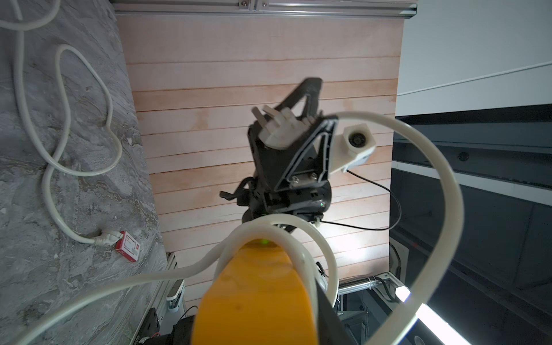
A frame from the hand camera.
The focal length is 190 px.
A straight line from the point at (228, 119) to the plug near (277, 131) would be 52.4cm long.
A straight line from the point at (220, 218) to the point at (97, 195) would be 39.5cm long.
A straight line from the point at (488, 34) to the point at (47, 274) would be 211.3cm long.
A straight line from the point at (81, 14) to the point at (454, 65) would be 204.1cm long.
